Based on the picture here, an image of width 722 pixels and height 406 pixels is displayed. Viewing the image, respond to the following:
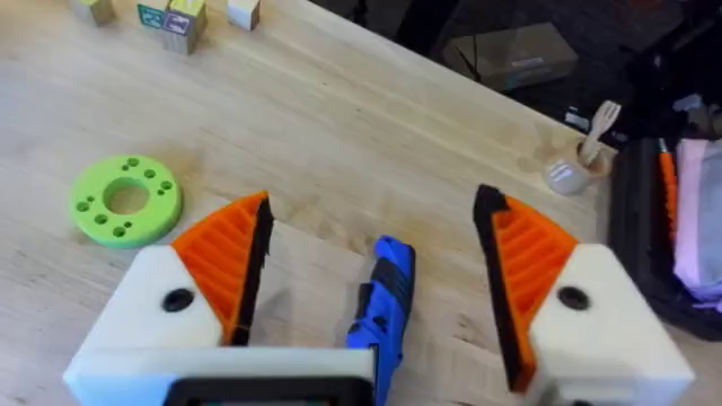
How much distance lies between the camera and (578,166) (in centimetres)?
51.6

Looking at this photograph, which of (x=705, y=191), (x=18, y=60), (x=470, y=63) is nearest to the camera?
(x=18, y=60)

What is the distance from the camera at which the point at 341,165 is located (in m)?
0.477

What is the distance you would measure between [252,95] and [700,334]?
2.030 feet

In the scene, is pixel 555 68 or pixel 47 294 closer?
pixel 47 294

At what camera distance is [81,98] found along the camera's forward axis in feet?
1.373

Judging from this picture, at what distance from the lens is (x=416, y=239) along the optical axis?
46.5cm

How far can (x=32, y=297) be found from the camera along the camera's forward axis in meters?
0.337

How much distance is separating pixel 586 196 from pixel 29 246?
631 millimetres

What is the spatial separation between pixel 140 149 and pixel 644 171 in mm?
604

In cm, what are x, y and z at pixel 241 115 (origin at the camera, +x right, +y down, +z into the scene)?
(-14.0, -9.2, 46.6)

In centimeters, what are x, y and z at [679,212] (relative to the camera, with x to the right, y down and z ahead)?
(36.5, 1.8, 48.1)

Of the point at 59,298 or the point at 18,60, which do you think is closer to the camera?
the point at 59,298

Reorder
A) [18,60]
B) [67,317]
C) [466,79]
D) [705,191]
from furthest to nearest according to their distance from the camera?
[466,79]
[705,191]
[18,60]
[67,317]

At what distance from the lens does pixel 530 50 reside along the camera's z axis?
6.639ft

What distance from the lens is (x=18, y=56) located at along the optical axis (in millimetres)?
417

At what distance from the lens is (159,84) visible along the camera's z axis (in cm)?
45.1

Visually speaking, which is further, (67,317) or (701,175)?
(701,175)

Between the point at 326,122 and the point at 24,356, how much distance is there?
0.352m

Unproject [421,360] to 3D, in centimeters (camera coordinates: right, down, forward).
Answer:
(5.5, 16.3, 41.0)

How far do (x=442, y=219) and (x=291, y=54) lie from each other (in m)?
0.280

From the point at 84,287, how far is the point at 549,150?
22.59 inches

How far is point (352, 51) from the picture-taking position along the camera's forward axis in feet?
1.829
